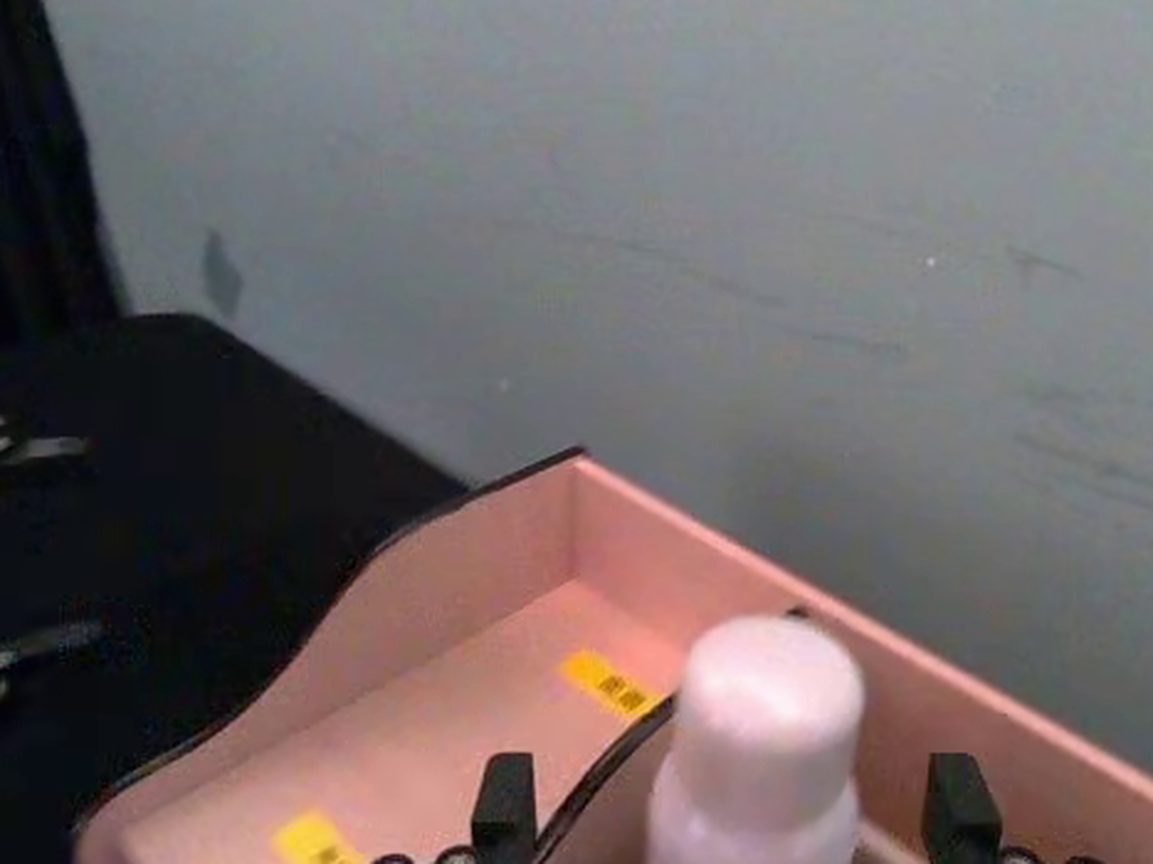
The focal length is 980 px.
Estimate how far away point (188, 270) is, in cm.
77.3
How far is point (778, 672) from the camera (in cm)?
18.1
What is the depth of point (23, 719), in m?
0.41
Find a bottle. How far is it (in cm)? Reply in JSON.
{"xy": [754, 805], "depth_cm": 18.1}
